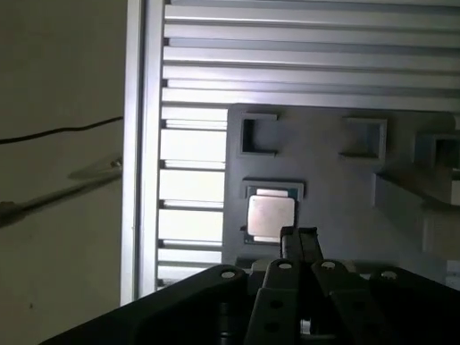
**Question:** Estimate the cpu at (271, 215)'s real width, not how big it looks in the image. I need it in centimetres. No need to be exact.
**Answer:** 4 centimetres or so.

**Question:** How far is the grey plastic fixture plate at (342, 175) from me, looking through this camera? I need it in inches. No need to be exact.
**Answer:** Roughly 13 inches from the viewpoint.

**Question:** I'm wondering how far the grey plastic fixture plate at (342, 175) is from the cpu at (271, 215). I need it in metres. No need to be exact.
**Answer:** Roughly 0.08 metres.

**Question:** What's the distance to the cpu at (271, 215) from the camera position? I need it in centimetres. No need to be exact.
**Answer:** Approximately 33 centimetres.

